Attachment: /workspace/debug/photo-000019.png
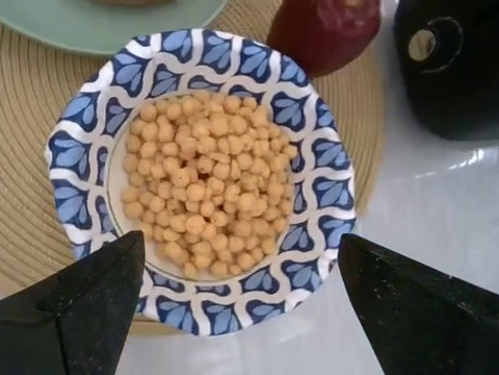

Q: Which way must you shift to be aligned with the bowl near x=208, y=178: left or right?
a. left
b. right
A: a.
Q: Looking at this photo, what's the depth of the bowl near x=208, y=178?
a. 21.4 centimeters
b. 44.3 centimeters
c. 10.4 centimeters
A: a.
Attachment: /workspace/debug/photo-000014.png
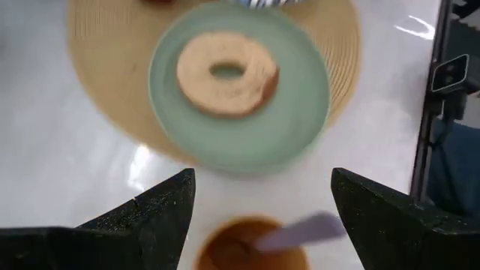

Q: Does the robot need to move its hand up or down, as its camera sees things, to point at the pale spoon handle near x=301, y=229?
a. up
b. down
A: b.
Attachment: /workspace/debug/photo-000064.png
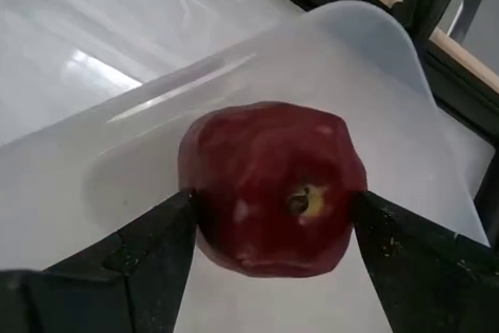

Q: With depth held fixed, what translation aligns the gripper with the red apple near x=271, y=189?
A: Left 0.3 centimeters, up 1.0 centimeters.
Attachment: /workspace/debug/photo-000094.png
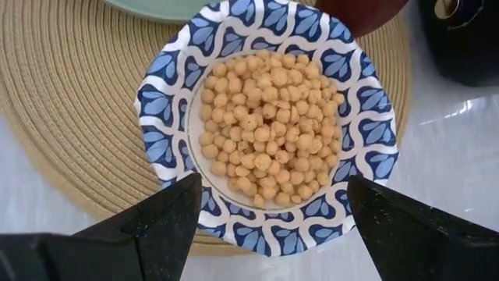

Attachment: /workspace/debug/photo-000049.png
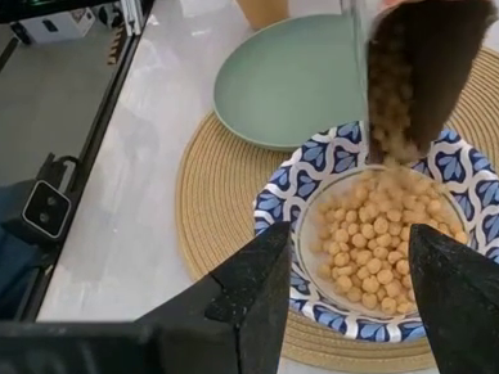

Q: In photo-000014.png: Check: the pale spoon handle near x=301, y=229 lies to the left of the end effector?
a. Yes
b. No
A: b.
